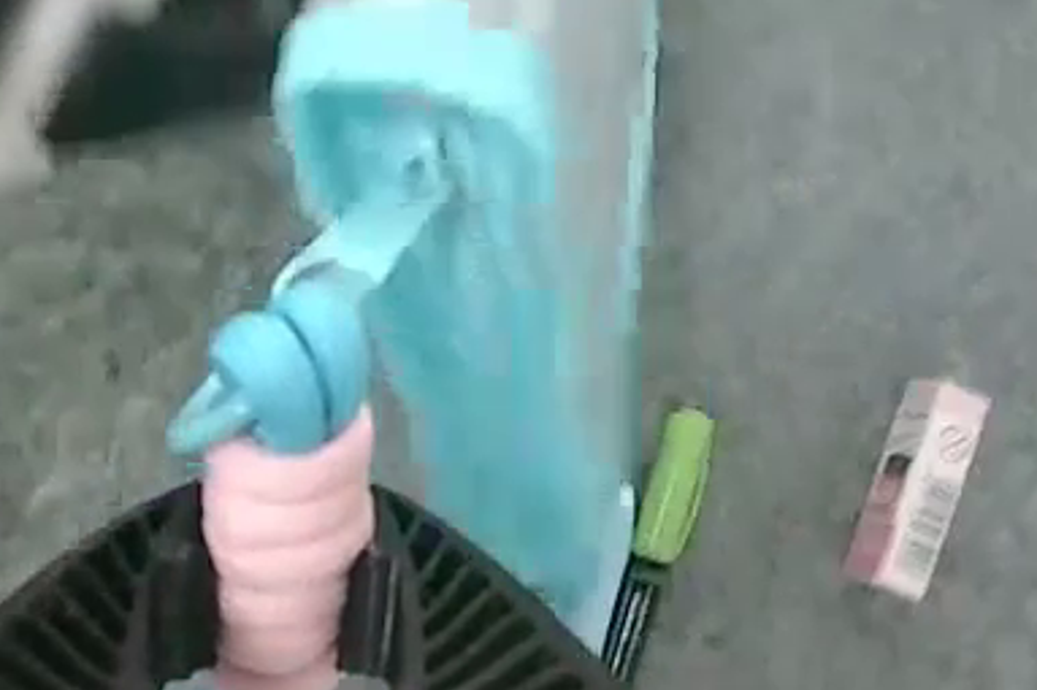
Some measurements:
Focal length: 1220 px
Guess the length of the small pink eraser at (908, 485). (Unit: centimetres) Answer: Approximately 6.4 centimetres
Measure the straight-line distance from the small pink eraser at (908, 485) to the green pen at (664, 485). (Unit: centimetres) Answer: Approximately 7.3 centimetres
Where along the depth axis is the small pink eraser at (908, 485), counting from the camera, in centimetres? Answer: Approximately 34.0 centimetres
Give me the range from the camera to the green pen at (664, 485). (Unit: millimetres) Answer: Approximately 325 millimetres
